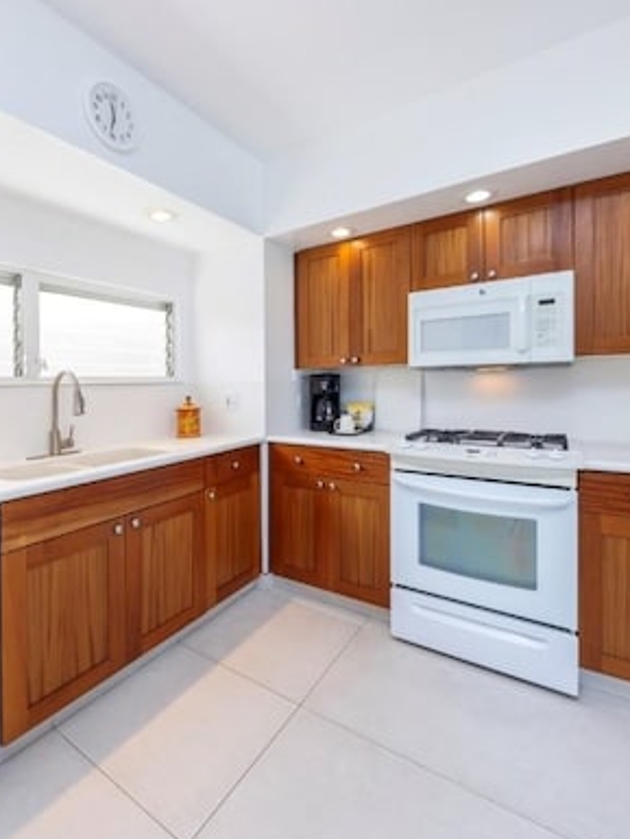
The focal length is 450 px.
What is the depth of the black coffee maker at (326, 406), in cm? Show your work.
Edges: (323, 372), (324, 432)
True size: about 40.1 cm
Apparent size = sqrt((324 - 323)^2 + (432 - 372)^2) = 60 px
Distance from the camera = focal length * true size / apparent size = 450 * 40.1 / 60 = 300.8 cm
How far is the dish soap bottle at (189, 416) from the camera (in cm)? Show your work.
Edges: (187, 395), (187, 439)
True size: about 27.5 cm
Apparent size = 439 - 395 = 44 px
Distance from the camera = focal length * true size / apparent size = 450 * 27.5 / 44 = 281.2 cm
